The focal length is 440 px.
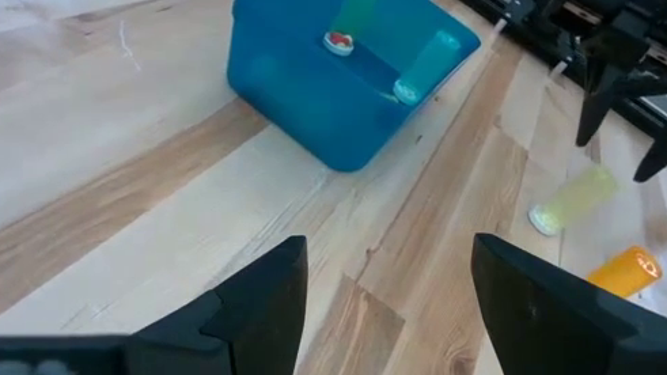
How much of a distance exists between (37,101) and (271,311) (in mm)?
207

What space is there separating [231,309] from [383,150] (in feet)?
0.84

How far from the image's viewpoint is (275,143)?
0.27m

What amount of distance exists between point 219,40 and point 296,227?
6.43 inches

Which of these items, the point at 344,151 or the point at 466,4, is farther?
the point at 466,4

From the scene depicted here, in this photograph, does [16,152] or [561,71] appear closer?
[16,152]

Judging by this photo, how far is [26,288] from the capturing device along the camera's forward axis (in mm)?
167

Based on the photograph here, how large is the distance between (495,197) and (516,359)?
274mm

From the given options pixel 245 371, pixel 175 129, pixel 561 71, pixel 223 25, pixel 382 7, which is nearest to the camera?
pixel 245 371

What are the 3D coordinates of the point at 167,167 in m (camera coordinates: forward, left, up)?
(0.228, 0.084, 0.010)

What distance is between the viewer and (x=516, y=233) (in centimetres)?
32.2

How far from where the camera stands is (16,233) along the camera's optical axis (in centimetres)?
17.7

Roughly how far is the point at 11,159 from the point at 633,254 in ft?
1.08

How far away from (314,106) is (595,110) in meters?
0.20

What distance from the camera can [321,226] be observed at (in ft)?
0.81

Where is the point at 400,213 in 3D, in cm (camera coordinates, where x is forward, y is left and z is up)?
(28.0, -4.3, -1.7)

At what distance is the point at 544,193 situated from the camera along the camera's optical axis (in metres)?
0.38

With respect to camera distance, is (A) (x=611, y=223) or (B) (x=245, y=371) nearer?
(B) (x=245, y=371)

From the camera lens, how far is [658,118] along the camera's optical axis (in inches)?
25.06

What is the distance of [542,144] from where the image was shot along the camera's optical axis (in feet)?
1.45

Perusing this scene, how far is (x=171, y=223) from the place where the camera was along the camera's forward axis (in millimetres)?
209

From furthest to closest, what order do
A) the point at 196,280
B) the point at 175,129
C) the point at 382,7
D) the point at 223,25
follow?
the point at 382,7, the point at 223,25, the point at 175,129, the point at 196,280

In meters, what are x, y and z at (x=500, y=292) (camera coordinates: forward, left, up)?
(0.087, -0.034, -0.021)
